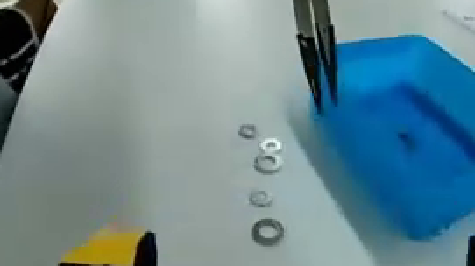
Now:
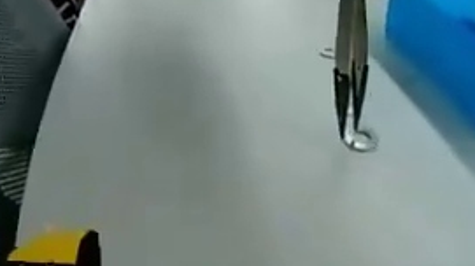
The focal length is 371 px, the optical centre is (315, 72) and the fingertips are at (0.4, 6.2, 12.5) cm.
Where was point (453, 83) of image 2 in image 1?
[374, 169]
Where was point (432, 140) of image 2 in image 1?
[346, 234]
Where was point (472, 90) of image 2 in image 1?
[390, 180]
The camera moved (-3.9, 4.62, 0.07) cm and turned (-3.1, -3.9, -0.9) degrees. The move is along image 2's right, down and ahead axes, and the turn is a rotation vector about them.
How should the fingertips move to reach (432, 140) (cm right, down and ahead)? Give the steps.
Same point in image 1: (346, 234)
Lens distortion: too large to triangulate
Estimated depth ≈ 21.1 cm
Right of the camera ≈ 7.0 cm
Down from the camera ≈ 4.1 cm
Offset = (right, down, depth) − fingertips = (7.0, 4.1, 21.1) − (0.4, 6.2, 12.5) = (6.6, -2.1, 8.6) cm
If I closed now, would that point be between the fingertips? no
